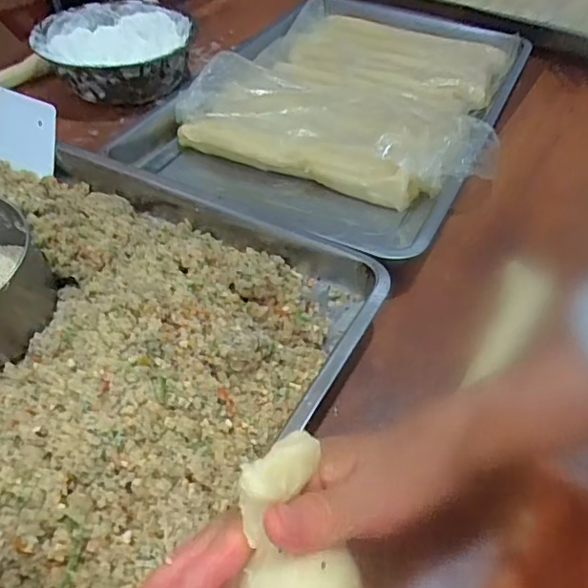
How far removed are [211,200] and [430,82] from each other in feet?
1.40

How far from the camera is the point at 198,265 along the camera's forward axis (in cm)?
47.7

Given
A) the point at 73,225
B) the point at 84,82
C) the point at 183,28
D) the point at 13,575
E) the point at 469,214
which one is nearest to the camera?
the point at 13,575

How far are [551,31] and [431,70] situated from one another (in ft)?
0.78

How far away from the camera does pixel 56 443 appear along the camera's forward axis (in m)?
0.36

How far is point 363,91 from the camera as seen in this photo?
2.433ft

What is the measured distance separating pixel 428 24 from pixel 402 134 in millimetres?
416

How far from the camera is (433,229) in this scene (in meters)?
0.54

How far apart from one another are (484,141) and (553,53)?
33.6cm

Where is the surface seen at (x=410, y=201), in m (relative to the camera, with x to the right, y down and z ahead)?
(0.134, -0.105, 0.605)

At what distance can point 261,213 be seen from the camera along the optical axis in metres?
0.60

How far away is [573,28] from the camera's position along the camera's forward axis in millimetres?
874

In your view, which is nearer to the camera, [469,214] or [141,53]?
[469,214]

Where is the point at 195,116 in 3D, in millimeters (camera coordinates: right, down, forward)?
(-124, -223, 672)

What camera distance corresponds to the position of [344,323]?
0.48 metres

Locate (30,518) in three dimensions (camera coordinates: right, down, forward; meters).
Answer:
(-0.164, 0.140, 0.336)

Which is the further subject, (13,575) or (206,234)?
(206,234)

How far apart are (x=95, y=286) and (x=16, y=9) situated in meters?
1.58

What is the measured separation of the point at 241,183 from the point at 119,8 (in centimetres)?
40.3

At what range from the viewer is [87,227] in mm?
527

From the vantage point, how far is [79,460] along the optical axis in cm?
35.6

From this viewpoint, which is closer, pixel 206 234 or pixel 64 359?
pixel 64 359

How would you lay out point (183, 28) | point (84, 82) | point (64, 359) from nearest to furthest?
point (64, 359), point (84, 82), point (183, 28)
